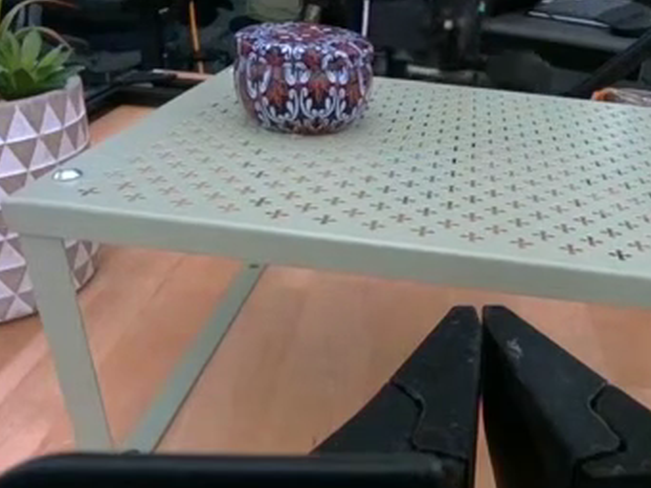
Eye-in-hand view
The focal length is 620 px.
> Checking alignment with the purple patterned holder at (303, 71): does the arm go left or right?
Left.
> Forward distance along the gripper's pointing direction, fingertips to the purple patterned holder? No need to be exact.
16 cm.
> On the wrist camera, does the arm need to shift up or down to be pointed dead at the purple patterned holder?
Up.
